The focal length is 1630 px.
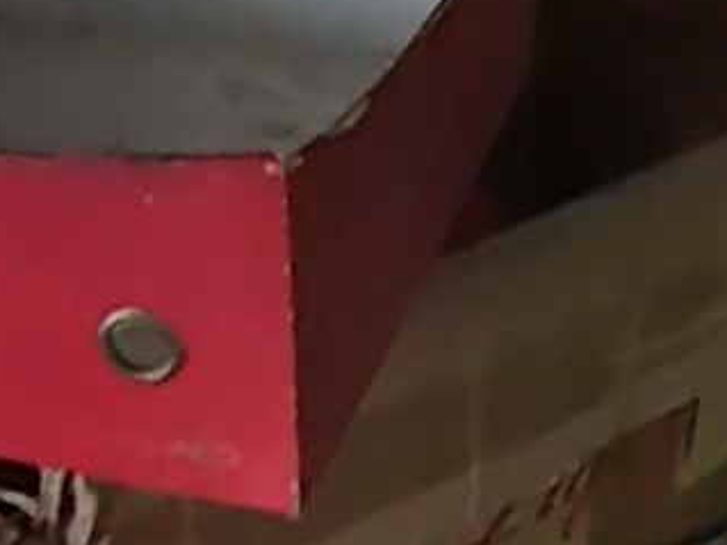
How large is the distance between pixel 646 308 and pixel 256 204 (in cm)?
31.4

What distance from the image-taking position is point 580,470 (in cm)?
71.7

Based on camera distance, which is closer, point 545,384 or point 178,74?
point 545,384

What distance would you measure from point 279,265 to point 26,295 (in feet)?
0.24

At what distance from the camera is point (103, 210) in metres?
0.41

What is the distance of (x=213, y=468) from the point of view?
1.511 ft

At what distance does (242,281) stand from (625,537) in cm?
40.8

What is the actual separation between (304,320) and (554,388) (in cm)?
25.0

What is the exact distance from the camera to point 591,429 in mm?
703

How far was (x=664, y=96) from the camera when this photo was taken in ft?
2.68

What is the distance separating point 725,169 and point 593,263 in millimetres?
74

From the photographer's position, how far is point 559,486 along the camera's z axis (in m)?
0.71

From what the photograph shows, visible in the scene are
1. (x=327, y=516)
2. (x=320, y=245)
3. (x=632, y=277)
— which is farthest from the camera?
(x=632, y=277)

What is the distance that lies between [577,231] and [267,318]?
0.788 feet

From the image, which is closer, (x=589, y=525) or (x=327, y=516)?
(x=327, y=516)

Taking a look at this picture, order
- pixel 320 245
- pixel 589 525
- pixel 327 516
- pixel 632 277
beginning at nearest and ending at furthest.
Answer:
pixel 320 245
pixel 327 516
pixel 632 277
pixel 589 525

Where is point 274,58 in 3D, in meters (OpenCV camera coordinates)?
(-0.039, -0.093, 0.710)

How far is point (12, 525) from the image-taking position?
550mm

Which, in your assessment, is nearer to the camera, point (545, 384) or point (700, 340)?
point (545, 384)

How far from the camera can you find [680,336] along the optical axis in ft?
2.35

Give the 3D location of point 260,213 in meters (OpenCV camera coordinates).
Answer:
(-0.026, -0.015, 0.408)

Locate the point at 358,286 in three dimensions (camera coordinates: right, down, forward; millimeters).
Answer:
(-2, 4, 488)

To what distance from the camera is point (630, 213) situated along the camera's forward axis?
0.65 m
